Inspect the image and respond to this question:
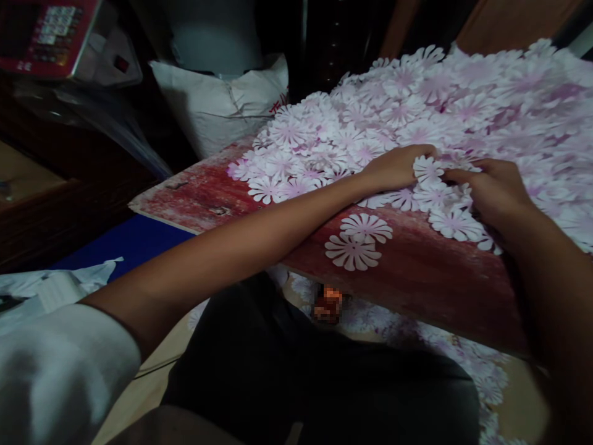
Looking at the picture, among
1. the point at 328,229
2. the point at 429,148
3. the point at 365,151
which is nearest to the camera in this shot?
the point at 328,229

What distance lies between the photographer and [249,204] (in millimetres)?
260

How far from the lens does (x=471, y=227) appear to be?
0.751ft

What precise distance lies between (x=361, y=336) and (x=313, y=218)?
0.56 meters

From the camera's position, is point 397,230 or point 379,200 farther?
point 379,200

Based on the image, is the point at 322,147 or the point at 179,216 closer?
the point at 179,216

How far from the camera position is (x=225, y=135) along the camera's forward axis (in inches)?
18.70

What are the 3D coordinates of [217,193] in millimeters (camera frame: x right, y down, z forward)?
(-111, -53, 273)

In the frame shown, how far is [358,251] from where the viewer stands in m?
0.20

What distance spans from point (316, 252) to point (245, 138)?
1.134 ft

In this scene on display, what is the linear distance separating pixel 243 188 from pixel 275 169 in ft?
0.20

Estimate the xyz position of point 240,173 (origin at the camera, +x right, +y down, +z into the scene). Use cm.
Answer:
(-8.5, -9.8, 29.2)

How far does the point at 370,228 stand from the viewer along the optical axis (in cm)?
23.2

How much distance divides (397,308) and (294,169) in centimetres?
25.5

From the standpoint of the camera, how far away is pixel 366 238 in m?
0.21

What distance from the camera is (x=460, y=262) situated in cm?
20.6

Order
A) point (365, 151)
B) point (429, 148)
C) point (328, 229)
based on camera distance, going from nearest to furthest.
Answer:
1. point (328, 229)
2. point (429, 148)
3. point (365, 151)

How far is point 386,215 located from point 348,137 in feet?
0.60

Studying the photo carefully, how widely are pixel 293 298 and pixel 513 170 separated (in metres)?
0.61

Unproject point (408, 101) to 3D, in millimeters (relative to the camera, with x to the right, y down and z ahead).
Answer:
(167, -239, 284)

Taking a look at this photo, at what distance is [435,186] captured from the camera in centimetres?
25.0

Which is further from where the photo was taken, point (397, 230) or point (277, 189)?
point (277, 189)

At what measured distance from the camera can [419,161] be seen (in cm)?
23.4
